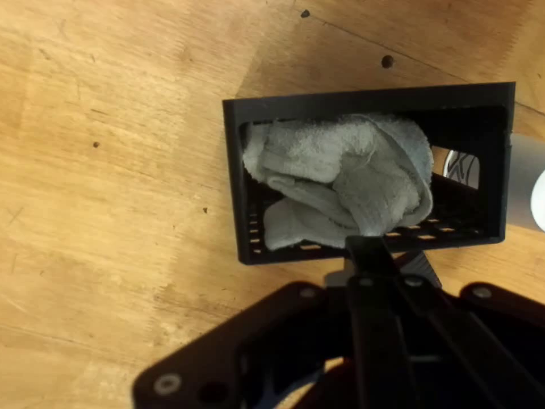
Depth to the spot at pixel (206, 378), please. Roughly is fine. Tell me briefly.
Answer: Approximately 9 cm.
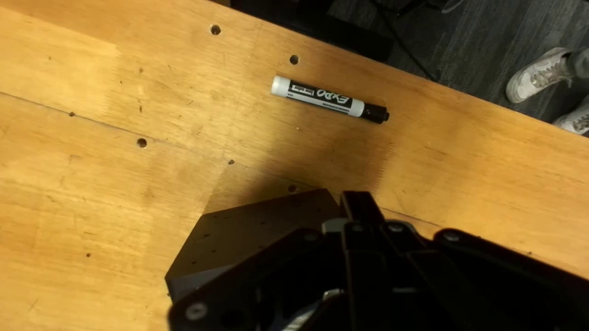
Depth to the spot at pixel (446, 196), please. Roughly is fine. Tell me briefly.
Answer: Approximately 37 cm.
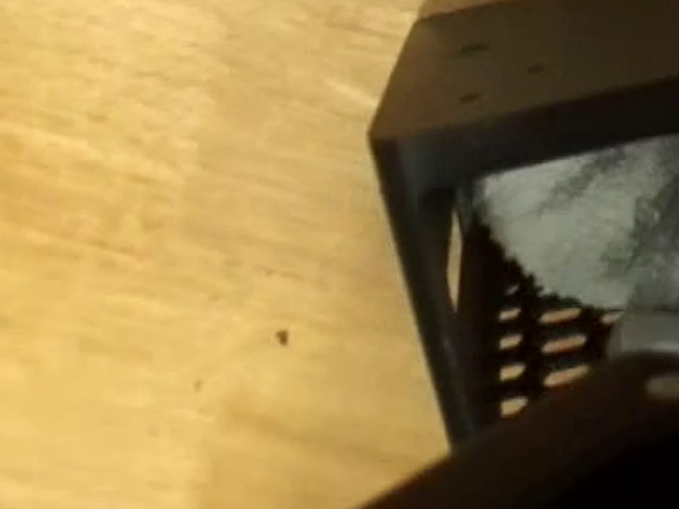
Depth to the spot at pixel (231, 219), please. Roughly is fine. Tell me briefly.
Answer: Approximately 36 cm.
